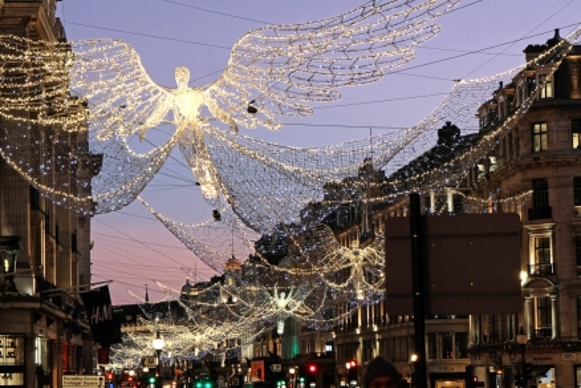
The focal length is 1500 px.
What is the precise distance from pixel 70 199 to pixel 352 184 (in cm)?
841

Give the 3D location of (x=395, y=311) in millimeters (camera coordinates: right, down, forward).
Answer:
(780, 868, 11081)

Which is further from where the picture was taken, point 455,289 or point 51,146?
point 51,146

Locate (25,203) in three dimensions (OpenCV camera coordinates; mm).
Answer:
(-9859, 370, 55591)

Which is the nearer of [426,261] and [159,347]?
[426,261]

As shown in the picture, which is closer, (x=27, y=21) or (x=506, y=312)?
(x=506, y=312)

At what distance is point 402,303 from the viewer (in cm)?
1100

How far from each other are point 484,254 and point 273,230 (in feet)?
96.2

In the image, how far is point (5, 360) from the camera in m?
53.4

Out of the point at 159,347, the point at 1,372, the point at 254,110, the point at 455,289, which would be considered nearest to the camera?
the point at 455,289

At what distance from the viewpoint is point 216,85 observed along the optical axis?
3048 cm

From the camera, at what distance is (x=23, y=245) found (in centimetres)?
5529

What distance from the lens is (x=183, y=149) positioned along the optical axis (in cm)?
3300

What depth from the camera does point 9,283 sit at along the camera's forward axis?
54.0 m

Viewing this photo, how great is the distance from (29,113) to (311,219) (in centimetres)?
1175

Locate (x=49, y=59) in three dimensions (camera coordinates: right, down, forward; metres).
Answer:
(-6.44, -3.60, 39.97)

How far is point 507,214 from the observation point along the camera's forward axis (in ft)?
36.7

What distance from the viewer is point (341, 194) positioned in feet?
155

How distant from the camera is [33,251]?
195ft

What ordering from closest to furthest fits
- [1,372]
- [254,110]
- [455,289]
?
[455,289] → [254,110] → [1,372]

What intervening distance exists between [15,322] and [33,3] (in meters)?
12.0

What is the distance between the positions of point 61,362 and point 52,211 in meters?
7.51

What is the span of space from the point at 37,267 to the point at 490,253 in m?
48.4
